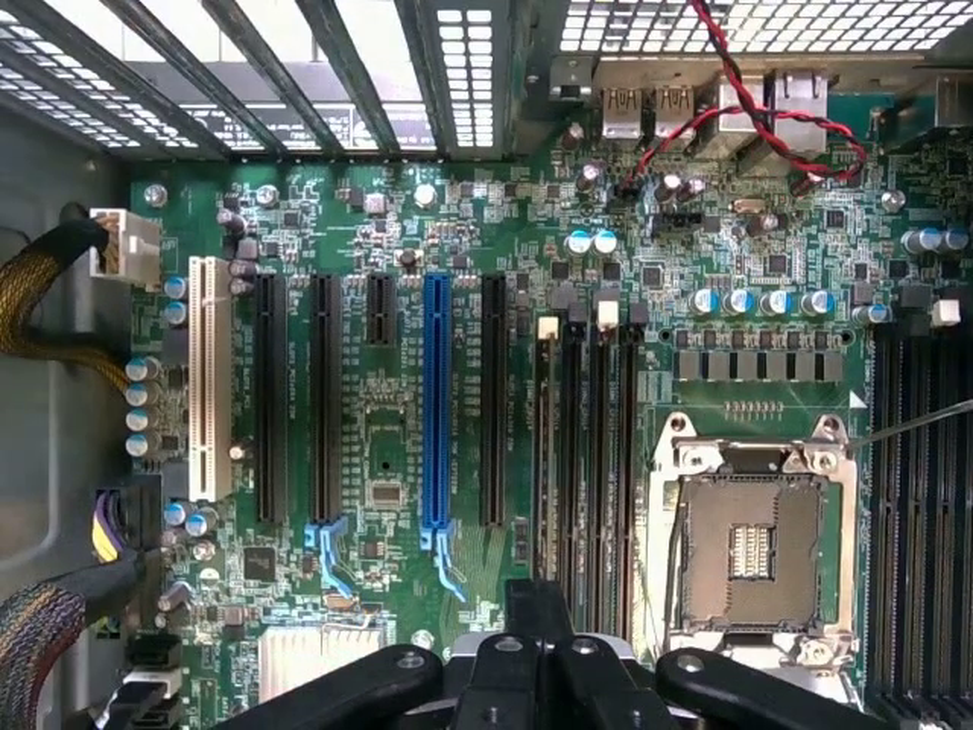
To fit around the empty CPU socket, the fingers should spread 4.8 cm.
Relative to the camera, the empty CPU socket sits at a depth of 22.1 cm.
